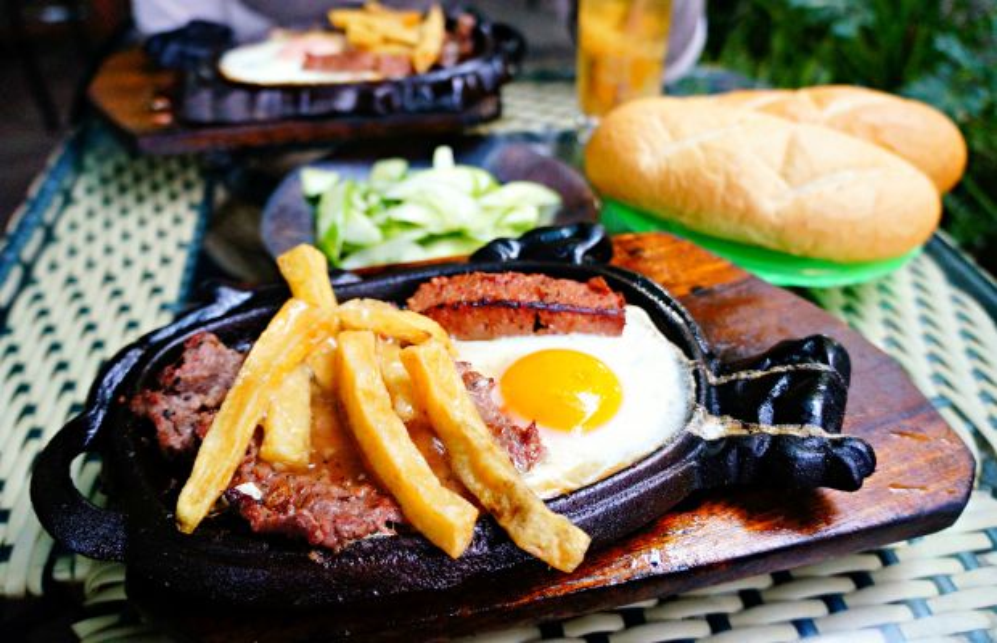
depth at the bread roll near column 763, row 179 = 56 cm
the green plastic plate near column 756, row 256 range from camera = 57 cm
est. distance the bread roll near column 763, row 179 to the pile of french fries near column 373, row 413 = 28 cm
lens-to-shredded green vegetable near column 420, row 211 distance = 57 cm
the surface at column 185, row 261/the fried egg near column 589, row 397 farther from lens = the surface at column 185, row 261
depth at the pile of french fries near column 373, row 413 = 36 cm
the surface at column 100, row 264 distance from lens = 60 cm
